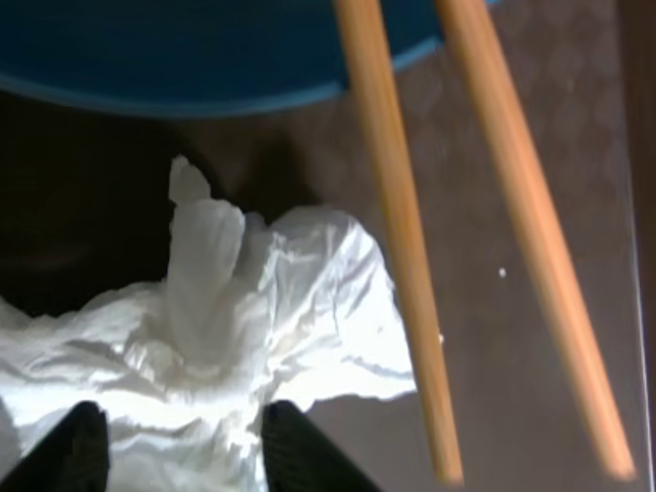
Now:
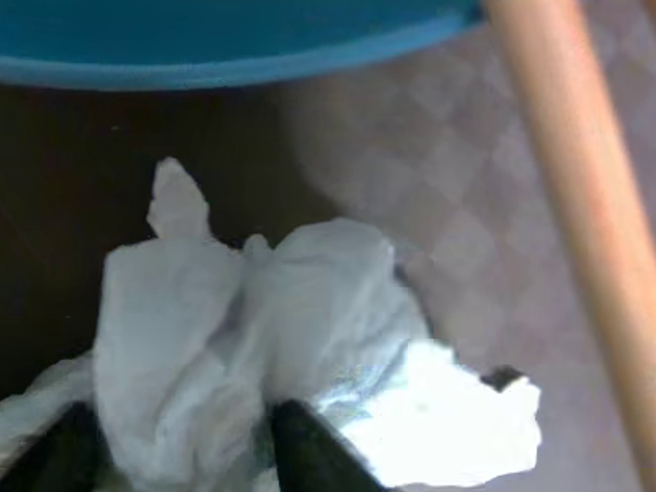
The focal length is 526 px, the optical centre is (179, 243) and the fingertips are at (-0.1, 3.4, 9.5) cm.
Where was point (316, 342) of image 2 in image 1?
[310, 279]
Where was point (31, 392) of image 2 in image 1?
[85, 311]
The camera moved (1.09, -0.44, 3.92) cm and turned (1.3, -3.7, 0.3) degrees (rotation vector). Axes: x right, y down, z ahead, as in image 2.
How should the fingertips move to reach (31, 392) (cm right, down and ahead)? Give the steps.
Same point in image 1: (85, 311)
Lens distortion: small
Without the rotation = (85, 311) rotated by (-1.3, 3.7, -0.3) degrees = (120, 323)
Shift in x = 120 - 31 = 89 px
Pixels from centre = 120 - 179 = -59 px
Depth = (focal length × move right - pixels from centre × move ahead) / shift = (526 × 1.09 - (-59) × 3.92) / 89 = (573.34 - (-231.28)) / 89 = 804.62 / 89 = 9.0 cm
Right of the camera = (x - centre x) × depth / focal length = (31 - 179) × 9.0 / 526 = -2.5 cm
Down from the camera = (y - centre y) × depth / focal length = (392 - 243) × 9.0 / 526 = 2.5 cm
From the fingertips = (right, down, depth) - fingertips = (-2.5, 2.5, 9.0) - (-0.1, 3.4, 9.5) = (-2.4, -0.9, -0.5) cm
If I closed now, would that point be between the fingertips? maybe
